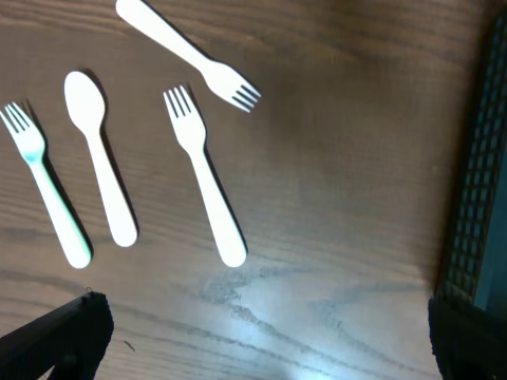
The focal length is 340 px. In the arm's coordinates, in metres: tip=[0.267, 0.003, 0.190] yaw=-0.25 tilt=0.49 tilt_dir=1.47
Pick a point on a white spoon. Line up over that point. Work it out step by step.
White spoon: at (86, 103)
Where the gripper would land: (281, 235)
Error right in the picture ≈ -0.178 m
Error up in the picture ≈ 0.116 m
Picture right, in the arm's axes = (cos(yaw), sin(yaw)) = (cos(-0.25), sin(-0.25)) = (0.969, -0.247)
Picture up, in the arm's axes = (-sin(yaw), cos(yaw)) = (0.247, 0.969)
Move = error right × picture right + error up × picture up = -0.178 × (0.969, -0.247) + 0.116 × (0.247, 0.969) = (-0.144, 0.156) m
Goal = tip + move = (0.267, 0.003) + (-0.144, 0.156) = (0.123, 0.159) m
Length of the move = √((-0.144)² + 0.156²) = 0.212 m
Lined up before moving (within 0.02 m)? 0.212 ≥ 0.02, so no
